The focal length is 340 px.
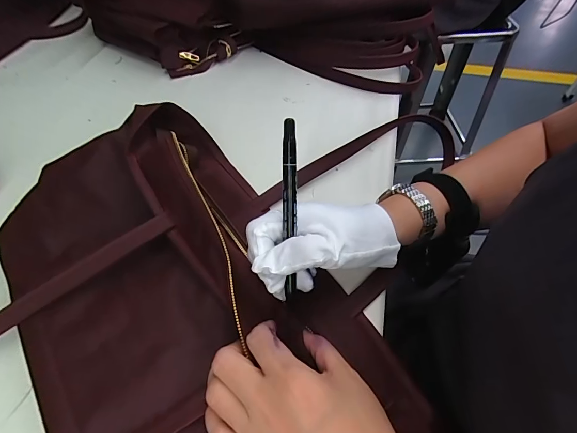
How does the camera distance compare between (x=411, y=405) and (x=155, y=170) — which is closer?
(x=411, y=405)

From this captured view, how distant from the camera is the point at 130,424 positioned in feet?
0.734

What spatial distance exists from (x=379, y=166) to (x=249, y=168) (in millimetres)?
192

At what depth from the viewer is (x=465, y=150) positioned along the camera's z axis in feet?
4.030

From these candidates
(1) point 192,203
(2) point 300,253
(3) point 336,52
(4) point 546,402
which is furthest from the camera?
(3) point 336,52

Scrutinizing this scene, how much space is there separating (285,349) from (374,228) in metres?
0.113

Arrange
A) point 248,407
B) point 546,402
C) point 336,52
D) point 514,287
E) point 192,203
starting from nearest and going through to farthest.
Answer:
point 546,402 < point 514,287 < point 248,407 < point 192,203 < point 336,52

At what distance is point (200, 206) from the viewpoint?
276 millimetres

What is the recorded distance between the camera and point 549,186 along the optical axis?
0.193m

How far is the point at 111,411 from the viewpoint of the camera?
22.9 cm

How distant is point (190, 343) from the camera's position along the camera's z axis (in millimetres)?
256

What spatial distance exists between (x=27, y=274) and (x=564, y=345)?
1.210ft

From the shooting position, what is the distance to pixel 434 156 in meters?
1.305

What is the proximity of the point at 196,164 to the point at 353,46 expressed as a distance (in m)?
0.297

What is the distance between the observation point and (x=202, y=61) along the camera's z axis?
0.513m

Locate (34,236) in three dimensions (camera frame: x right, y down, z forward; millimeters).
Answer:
(-226, 18, 304)

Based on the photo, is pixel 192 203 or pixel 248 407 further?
pixel 192 203

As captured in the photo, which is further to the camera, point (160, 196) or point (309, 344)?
point (160, 196)

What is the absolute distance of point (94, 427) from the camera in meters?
0.224

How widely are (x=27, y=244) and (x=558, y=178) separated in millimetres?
401

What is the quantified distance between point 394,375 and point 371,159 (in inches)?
9.02

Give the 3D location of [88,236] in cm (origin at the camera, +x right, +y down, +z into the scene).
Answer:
(-18.0, 1.8, 30.6)

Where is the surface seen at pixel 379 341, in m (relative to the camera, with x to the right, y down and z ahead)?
(0.072, 0.099, 0.269)
